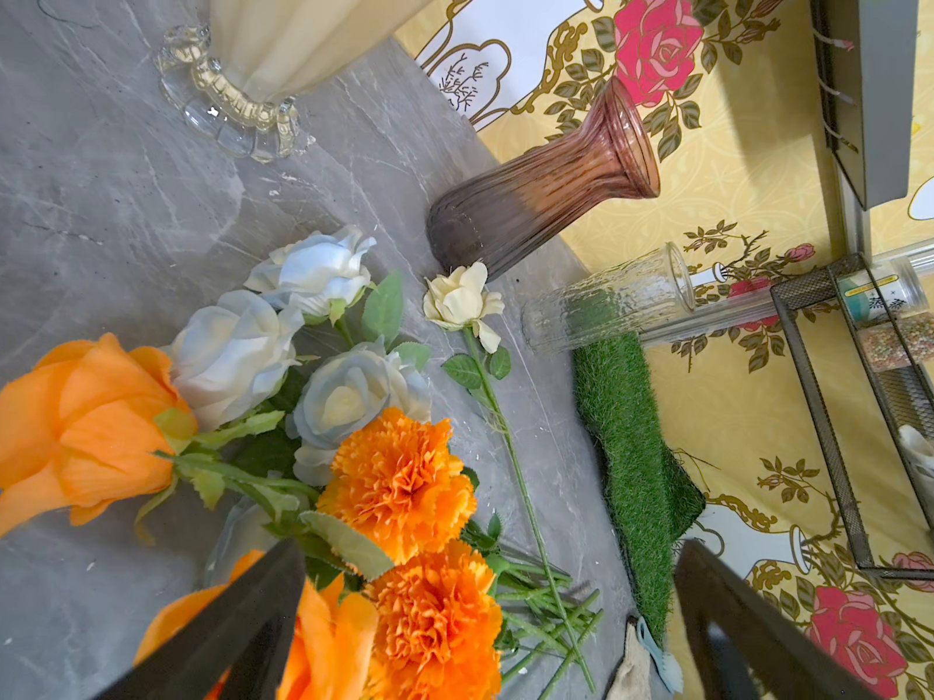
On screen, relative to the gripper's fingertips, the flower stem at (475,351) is higher.
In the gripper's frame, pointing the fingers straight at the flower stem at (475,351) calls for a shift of 0.01 metres left and 0.11 metres down.
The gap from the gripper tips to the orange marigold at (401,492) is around 0.10 metres.
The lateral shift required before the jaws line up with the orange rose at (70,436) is 0.15 metres left.
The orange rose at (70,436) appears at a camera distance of 0.14 metres.
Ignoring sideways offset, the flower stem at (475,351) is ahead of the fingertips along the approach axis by 0.31 metres.
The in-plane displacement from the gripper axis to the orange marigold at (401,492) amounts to 0.04 metres left and 0.06 metres down.
